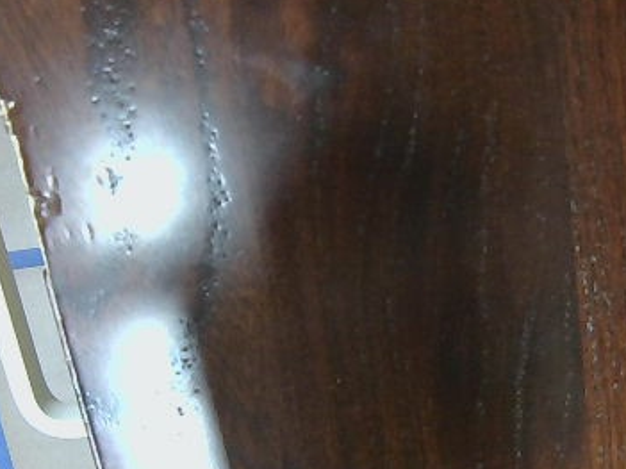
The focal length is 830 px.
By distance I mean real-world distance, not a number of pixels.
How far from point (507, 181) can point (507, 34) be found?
0.039m

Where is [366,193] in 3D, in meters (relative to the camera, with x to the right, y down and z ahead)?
(0.015, -0.011, 0.227)

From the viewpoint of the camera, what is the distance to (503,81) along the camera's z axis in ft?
0.719

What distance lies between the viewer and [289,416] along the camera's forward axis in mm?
245

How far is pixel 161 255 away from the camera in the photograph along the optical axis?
0.233m

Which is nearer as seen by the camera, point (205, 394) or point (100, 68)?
point (100, 68)

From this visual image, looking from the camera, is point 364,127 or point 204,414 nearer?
point 364,127

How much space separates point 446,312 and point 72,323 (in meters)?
0.106

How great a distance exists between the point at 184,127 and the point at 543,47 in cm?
9.7

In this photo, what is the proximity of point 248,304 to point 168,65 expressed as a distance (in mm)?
68

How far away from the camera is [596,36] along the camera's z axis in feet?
0.708

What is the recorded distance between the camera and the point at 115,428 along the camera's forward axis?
24.7cm

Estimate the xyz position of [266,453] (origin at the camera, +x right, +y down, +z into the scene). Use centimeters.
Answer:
(-1.4, 6.6, 24.8)

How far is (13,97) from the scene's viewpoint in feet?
0.732

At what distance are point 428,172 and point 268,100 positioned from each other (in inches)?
1.86

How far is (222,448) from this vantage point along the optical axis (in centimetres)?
24.7

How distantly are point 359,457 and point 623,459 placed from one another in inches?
3.20

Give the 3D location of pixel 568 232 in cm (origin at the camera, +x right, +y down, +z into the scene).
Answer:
(7.2, -0.1, 22.9)

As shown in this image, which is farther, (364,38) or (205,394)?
(205,394)

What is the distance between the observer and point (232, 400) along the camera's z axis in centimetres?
24.4

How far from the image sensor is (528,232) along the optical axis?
0.752ft
